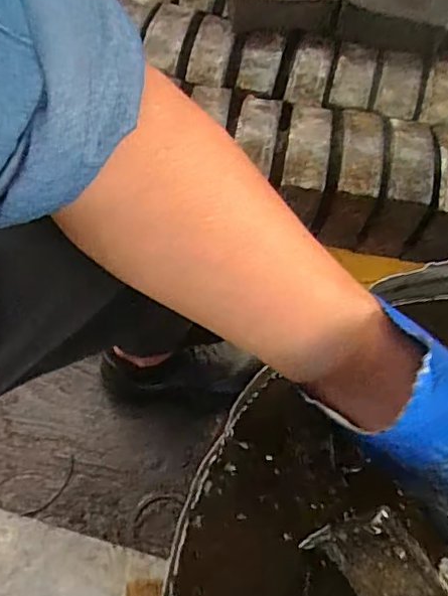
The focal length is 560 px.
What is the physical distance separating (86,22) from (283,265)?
0.141 m

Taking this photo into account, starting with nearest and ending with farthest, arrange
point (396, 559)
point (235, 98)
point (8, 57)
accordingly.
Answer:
point (8, 57) < point (396, 559) < point (235, 98)

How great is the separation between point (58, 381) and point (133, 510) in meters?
0.219

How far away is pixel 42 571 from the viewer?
717mm

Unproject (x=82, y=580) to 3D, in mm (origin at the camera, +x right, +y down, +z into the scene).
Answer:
(-179, 357, 715)

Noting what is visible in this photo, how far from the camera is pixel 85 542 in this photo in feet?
2.418

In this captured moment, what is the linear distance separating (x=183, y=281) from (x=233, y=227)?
3.9cm

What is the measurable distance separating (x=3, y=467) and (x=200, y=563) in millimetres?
425

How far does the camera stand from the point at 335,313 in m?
0.295

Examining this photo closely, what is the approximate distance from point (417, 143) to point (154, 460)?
606 millimetres

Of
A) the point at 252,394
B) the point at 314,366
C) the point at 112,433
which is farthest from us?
the point at 112,433

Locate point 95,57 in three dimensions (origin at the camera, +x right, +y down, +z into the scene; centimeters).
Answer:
(-5.3, -9.9, 23.2)

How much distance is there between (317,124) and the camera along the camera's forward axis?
854mm

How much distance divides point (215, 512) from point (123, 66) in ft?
1.205

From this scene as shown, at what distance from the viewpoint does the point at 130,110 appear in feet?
0.809

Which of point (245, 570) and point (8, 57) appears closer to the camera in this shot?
point (8, 57)

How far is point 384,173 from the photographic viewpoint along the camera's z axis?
821 mm

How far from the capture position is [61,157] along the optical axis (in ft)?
0.774

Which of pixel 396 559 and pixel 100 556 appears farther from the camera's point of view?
pixel 100 556

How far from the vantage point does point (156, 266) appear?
0.288 m

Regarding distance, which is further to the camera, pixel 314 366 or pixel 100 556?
pixel 100 556

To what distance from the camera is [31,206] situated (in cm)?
25.5

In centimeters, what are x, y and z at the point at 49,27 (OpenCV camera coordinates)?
(-6.9, -10.7, 22.2)
